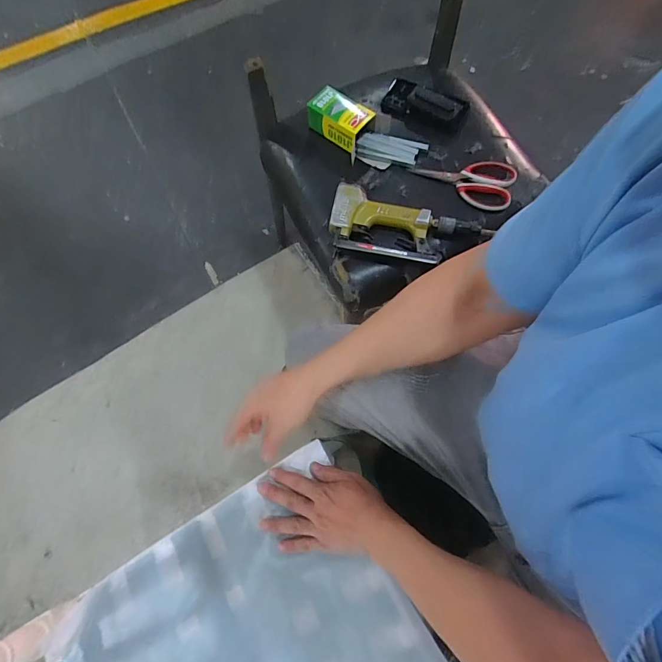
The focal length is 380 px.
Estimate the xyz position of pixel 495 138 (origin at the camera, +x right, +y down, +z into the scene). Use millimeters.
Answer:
(315, -369, 733)

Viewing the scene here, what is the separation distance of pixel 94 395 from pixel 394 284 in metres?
0.926

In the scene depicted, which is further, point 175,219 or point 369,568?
point 175,219

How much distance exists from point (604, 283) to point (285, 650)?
1.894 ft

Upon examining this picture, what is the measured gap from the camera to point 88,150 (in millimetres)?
1421

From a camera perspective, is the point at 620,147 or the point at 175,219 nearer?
the point at 620,147

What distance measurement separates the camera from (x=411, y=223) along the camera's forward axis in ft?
2.153

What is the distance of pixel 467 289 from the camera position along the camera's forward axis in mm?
386

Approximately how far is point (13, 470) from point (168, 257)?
2.329 ft

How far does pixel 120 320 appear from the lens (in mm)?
1165

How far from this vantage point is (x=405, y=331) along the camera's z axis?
41.9 centimetres

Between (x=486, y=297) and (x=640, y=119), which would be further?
(x=486, y=297)

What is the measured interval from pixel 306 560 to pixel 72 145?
5.468 feet

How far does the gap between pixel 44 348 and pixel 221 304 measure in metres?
0.563

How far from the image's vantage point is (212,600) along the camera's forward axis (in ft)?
1.730

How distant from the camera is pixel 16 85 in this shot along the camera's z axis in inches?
64.15

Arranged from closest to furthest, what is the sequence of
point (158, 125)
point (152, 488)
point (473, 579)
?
point (473, 579)
point (152, 488)
point (158, 125)

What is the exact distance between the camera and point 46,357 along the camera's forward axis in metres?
1.136

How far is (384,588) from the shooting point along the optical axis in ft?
1.690

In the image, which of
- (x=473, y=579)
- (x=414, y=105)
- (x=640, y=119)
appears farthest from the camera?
(x=414, y=105)

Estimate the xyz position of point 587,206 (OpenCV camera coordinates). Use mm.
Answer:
(169, -82, 252)

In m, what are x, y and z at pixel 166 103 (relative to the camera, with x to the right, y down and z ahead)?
(-0.648, -0.893, 1.485)

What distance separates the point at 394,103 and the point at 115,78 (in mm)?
1294
